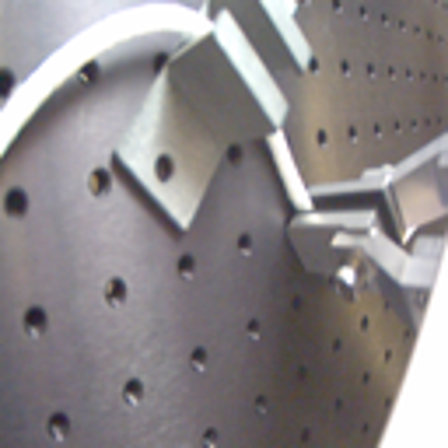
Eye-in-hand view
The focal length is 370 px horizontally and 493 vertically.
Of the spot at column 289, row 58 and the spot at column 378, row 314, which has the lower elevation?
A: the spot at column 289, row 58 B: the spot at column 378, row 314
B
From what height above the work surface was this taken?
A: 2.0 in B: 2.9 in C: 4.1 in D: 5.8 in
C
